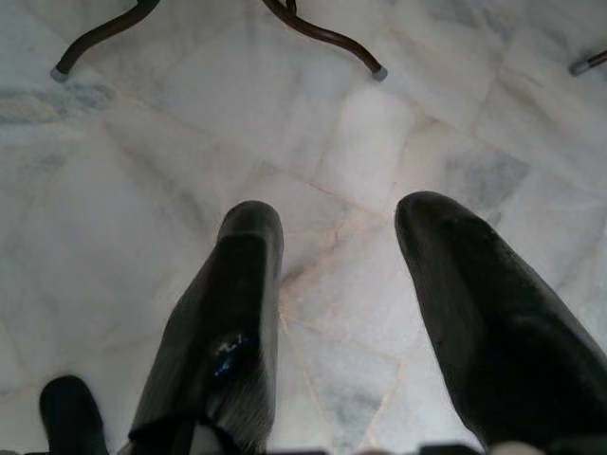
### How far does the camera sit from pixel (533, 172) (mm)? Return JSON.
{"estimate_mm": 812}

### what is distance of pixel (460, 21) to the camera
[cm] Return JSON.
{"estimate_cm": 88.3}

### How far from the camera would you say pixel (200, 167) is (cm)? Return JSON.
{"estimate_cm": 71.6}

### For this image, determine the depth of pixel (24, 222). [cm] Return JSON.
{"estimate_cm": 65.8}

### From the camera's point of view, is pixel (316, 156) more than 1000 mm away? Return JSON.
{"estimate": false}

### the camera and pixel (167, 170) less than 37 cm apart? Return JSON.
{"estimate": false}

